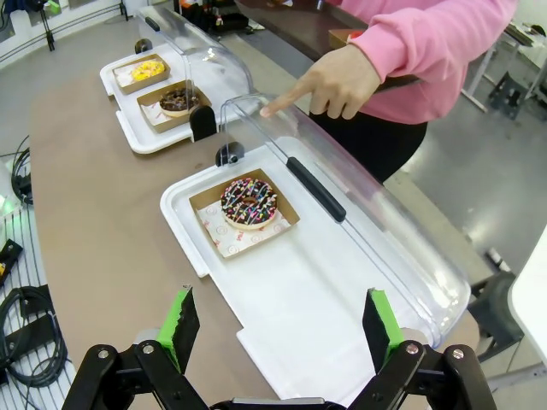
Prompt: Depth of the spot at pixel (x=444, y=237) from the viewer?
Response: About 1.54m.

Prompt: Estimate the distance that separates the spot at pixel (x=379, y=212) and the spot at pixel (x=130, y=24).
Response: About 3.70m.

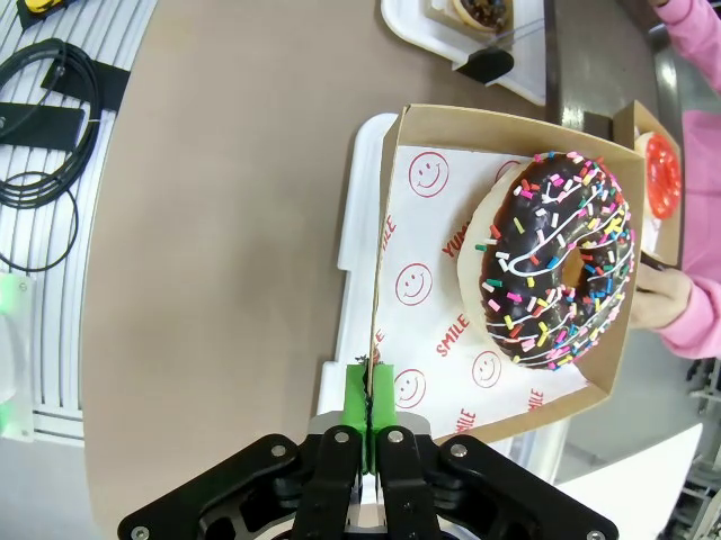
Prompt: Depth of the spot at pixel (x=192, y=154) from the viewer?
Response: About 0.37m.

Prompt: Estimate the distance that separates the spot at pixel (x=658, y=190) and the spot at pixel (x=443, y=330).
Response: About 0.33m.

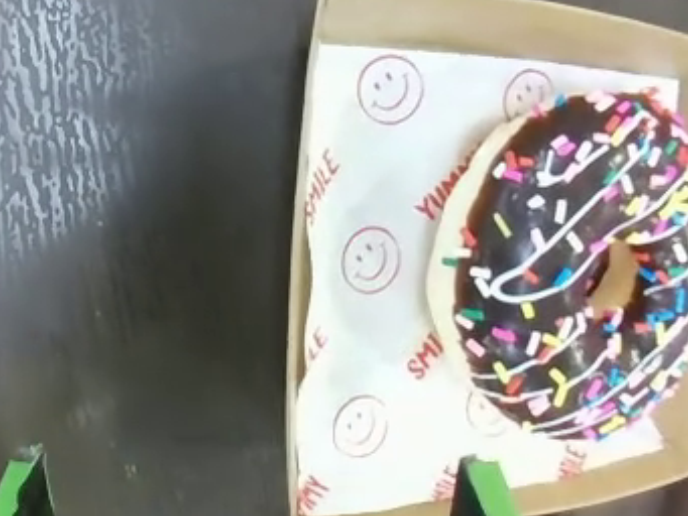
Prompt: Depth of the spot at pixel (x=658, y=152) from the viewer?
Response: About 0.18m.

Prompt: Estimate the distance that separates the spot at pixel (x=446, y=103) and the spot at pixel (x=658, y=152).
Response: About 0.06m.

